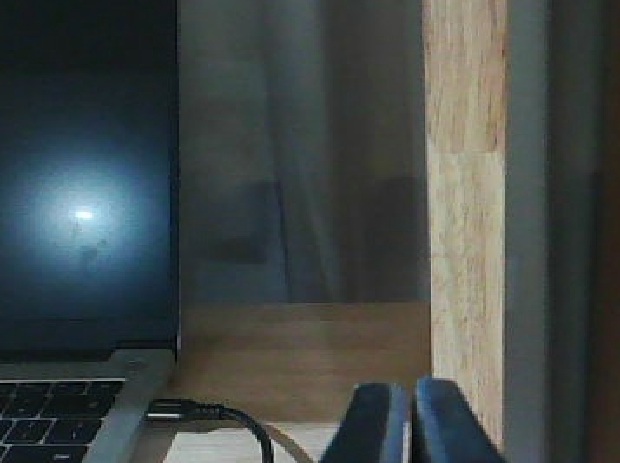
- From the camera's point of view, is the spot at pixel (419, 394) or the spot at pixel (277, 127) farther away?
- The spot at pixel (277, 127).
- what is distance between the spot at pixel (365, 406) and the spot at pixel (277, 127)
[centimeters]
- Approx. 50 cm.
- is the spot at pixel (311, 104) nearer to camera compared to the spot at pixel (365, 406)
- No.
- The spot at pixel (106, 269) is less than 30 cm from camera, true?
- No.
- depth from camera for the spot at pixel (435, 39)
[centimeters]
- Approx. 21 cm.
